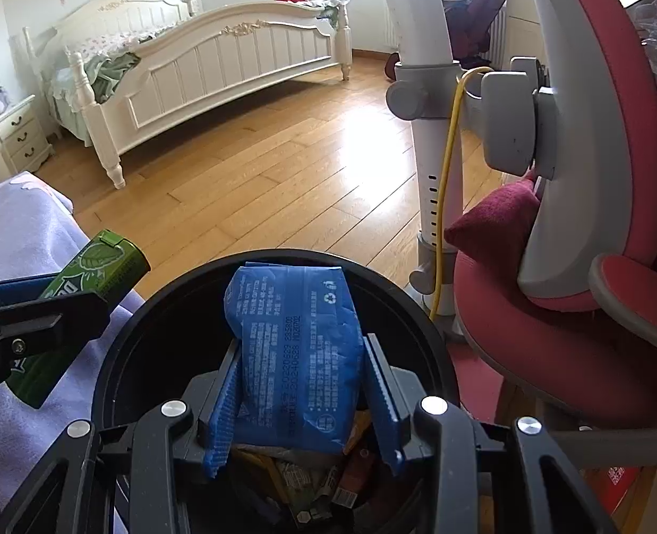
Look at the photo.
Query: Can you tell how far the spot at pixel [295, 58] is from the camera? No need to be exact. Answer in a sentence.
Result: The camera sees the spot at pixel [295, 58] at a depth of 1839 millimeters.
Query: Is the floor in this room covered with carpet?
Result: No, the floor is made of wooden boards.
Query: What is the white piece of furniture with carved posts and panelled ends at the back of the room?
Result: It is a white wooden bed.
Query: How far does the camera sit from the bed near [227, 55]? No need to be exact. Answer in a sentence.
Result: The camera sees the bed near [227, 55] at a depth of 1457 millimeters.
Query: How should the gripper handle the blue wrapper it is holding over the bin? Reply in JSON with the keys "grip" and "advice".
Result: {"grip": "gentle but secure", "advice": "Keep the wrapper between the jaws without crushing it, and open them over the middle of the bin if it is to be thrown away."}
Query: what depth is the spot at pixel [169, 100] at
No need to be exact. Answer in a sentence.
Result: The distance between the lens and the spot at pixel [169, 100] is 1339 millimeters.
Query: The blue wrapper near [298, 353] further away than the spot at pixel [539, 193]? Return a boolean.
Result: False
